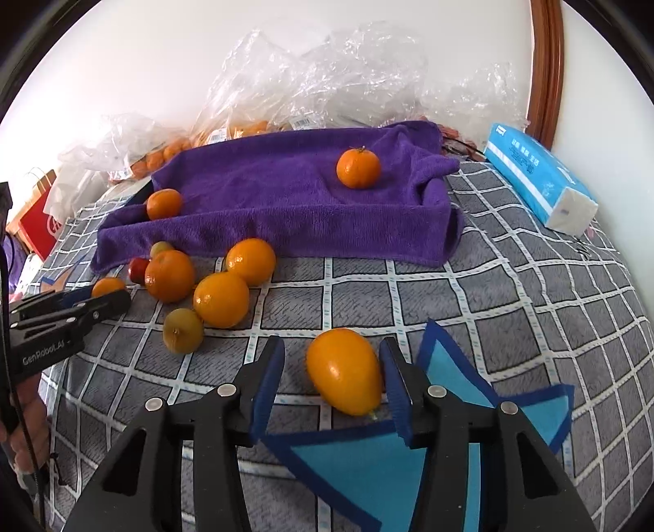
From where this photo was taken, how far away is the oval yellow-orange fruit at (346, 370)?
Answer: 0.099 m
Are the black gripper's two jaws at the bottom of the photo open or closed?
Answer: Open
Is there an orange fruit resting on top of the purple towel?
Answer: Yes, there is.
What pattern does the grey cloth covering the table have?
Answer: It has a grid of crisscrossing pale lines that forms dark grey squares.
